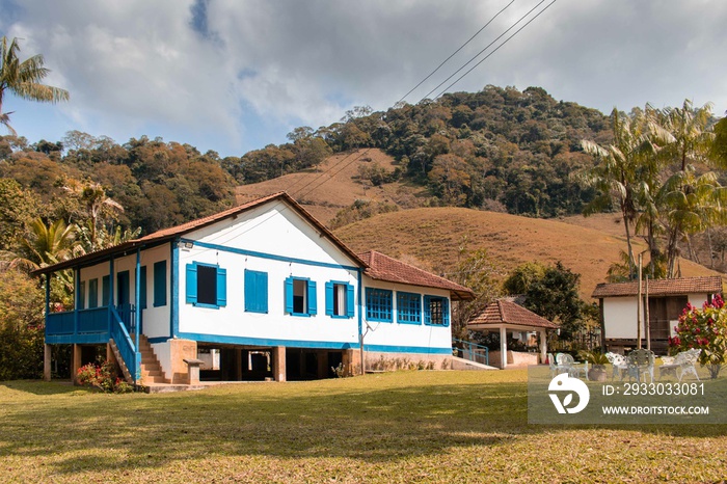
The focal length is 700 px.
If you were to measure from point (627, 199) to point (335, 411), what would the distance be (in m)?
27.4

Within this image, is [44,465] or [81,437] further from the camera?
[81,437]

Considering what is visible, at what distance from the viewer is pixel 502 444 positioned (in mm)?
7996

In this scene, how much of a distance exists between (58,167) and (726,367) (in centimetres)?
7319

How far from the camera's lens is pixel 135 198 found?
77812mm

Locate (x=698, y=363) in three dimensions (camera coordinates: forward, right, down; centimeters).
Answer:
(1485, 713, 258)

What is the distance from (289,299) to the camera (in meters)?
22.6

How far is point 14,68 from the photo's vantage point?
23438 millimetres

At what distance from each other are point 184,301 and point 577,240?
57760 mm

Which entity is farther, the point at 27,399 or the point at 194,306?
the point at 194,306

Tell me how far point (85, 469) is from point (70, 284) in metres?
22.0

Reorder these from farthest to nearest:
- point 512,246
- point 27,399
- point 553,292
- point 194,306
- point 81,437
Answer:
point 512,246, point 553,292, point 194,306, point 27,399, point 81,437

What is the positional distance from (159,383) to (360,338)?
8016mm

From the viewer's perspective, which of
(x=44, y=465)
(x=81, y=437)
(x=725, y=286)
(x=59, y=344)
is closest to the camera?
(x=44, y=465)

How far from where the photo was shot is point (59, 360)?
2566 centimetres

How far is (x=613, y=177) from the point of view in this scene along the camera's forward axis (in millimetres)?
35594

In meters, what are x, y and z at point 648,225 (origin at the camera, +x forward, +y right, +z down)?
(35.47, 14.49, -0.82)

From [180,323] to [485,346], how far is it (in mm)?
17976

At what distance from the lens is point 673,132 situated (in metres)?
35.1

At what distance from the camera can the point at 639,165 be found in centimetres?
3534

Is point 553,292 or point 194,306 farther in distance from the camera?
point 553,292

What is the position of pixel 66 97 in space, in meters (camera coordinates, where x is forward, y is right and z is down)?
(24.78, -10.53, -5.15)

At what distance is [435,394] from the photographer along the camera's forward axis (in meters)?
14.6
